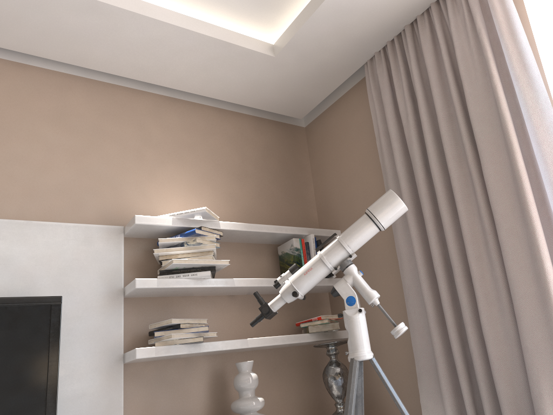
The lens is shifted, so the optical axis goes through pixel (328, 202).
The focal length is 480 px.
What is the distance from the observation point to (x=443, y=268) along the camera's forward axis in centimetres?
228

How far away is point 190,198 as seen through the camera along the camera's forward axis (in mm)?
2881

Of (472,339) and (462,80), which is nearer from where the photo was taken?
(472,339)

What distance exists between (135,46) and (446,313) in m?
2.13

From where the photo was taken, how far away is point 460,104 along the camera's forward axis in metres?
2.33

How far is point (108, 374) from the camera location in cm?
225

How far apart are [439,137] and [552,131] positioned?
62 cm

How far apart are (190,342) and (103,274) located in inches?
22.1

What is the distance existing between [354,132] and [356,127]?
4 cm

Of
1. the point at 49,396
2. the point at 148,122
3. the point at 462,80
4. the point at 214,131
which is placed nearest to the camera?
the point at 49,396

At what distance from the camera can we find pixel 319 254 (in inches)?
78.5

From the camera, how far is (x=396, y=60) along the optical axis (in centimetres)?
279

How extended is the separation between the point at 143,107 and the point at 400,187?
1641 millimetres

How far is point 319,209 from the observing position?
341cm

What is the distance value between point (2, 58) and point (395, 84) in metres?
2.12

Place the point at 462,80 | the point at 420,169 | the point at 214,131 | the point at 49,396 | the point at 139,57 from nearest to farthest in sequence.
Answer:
the point at 49,396, the point at 462,80, the point at 420,169, the point at 139,57, the point at 214,131

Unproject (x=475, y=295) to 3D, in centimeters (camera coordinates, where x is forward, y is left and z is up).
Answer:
(207, -64, -41)

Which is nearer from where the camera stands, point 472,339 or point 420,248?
point 472,339

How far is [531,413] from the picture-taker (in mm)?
1824

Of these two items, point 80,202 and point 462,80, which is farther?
point 80,202

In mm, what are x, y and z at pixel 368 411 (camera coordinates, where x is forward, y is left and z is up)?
(2830, -233, -1243)

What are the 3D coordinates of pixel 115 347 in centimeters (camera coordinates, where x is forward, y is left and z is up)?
(231, 104, -70)

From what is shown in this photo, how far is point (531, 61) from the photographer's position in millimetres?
2082
